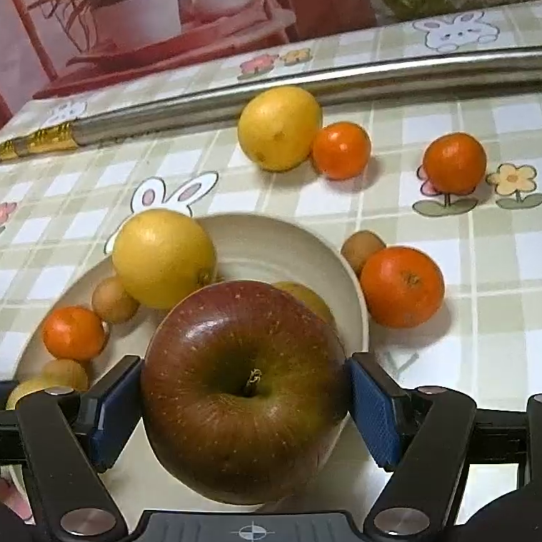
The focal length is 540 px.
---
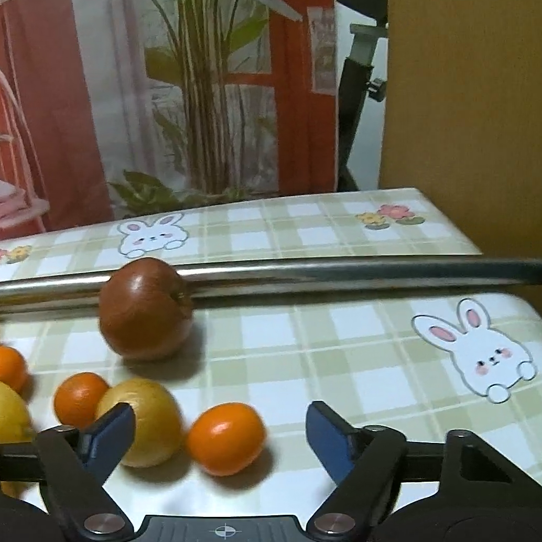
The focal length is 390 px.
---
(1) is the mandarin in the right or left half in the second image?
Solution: left
